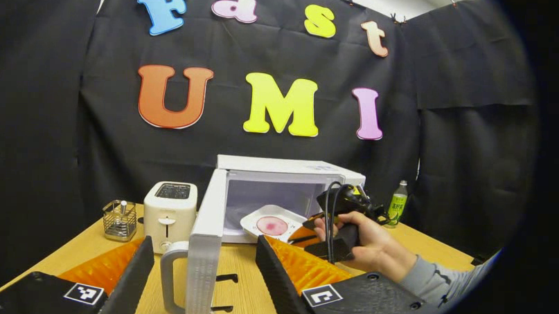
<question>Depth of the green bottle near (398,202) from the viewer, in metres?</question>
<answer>0.706 metres</answer>
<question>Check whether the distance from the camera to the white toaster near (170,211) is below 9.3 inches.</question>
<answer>No</answer>
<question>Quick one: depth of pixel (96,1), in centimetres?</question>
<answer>46.9 centimetres</answer>
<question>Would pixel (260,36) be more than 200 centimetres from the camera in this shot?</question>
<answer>No</answer>
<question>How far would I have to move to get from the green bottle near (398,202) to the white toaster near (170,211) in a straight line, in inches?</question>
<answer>28.8 inches</answer>
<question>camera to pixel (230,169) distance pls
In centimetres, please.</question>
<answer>48.1 centimetres</answer>
